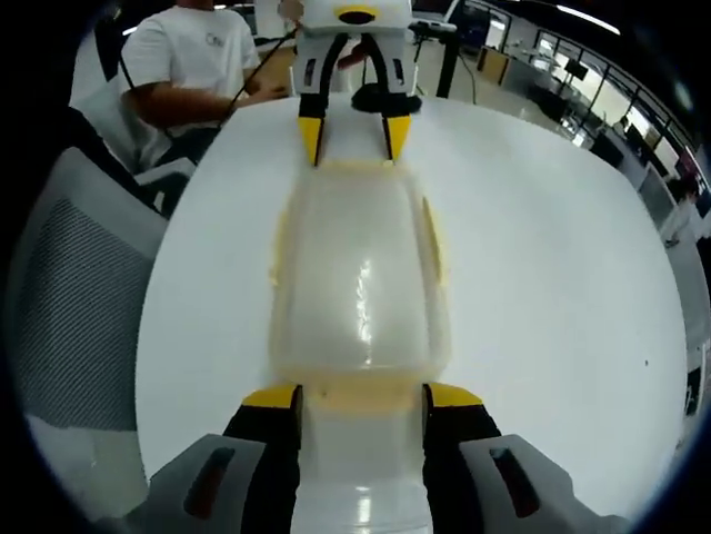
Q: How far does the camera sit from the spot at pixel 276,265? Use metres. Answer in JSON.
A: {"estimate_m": 0.165}
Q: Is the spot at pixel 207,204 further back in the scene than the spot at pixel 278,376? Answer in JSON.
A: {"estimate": true}
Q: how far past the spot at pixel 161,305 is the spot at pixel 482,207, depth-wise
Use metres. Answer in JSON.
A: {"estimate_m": 0.047}
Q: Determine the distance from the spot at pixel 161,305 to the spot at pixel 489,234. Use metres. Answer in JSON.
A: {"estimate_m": 0.293}
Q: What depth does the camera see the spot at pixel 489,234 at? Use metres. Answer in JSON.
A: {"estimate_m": 0.182}
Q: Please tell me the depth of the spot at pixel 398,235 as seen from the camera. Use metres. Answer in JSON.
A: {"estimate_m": 0.178}
